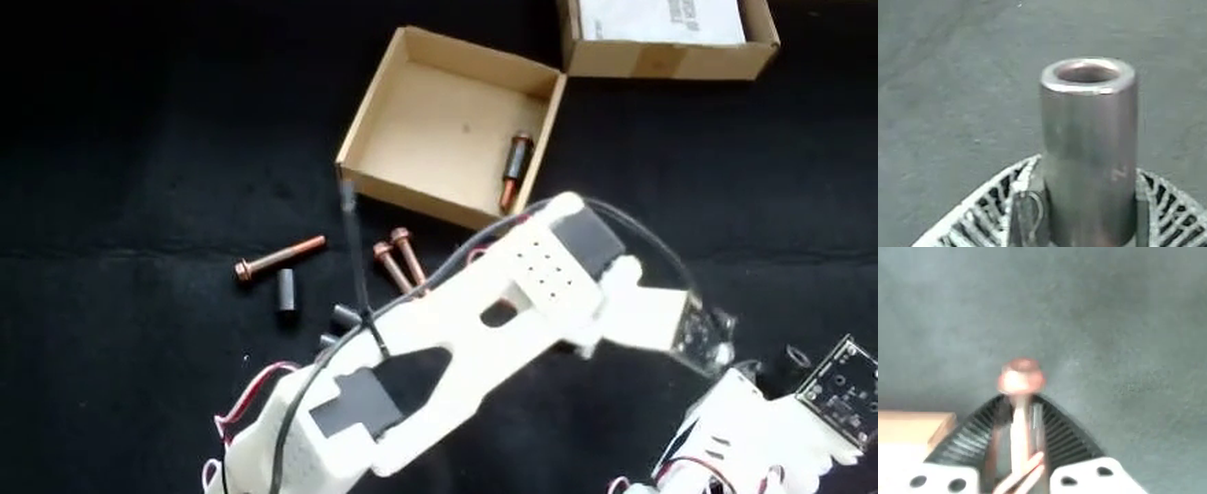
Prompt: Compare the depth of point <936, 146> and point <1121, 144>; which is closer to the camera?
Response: point <1121, 144>

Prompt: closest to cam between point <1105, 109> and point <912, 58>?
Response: point <1105, 109>

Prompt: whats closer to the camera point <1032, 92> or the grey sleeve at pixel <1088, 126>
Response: the grey sleeve at pixel <1088, 126>

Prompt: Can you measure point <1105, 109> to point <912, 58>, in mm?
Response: 182 mm

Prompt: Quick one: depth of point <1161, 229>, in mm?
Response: 112 mm

